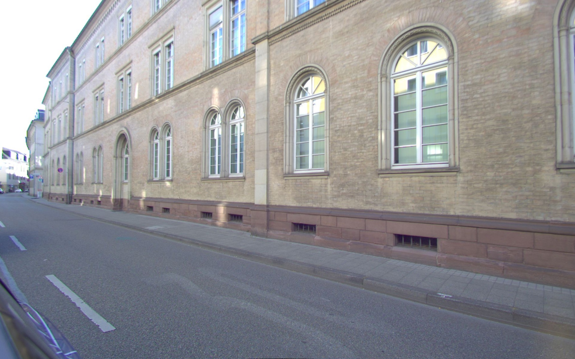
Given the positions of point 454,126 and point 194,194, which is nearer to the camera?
point 454,126

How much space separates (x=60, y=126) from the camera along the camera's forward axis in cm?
3148

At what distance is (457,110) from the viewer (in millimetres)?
5481

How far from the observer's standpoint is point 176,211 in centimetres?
1328

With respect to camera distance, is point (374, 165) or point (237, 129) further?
point (237, 129)

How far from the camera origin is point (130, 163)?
683 inches

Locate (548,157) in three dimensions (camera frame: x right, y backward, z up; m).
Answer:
(4.06, -4.57, 0.32)

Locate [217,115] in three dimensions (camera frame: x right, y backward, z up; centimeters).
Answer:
(-260, -1179, 240)

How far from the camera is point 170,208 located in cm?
1364

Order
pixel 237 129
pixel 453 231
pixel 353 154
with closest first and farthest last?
pixel 453 231 < pixel 353 154 < pixel 237 129

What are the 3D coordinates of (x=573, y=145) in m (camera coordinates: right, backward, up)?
(4.29, -4.41, 0.48)

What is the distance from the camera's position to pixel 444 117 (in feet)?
20.4

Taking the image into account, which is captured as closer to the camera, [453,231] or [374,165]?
[453,231]

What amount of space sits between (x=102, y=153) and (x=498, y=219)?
2335 centimetres

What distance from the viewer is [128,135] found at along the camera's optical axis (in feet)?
58.2

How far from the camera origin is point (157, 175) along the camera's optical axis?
1543 centimetres

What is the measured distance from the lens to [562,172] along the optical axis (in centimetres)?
448

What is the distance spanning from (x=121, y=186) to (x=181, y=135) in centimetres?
905

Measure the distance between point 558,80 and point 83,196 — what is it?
95.5 feet

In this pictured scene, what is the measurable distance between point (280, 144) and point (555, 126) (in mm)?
5855

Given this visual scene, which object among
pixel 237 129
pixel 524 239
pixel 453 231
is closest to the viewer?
pixel 524 239

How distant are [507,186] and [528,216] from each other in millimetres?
536

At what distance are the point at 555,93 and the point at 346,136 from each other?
3662 mm
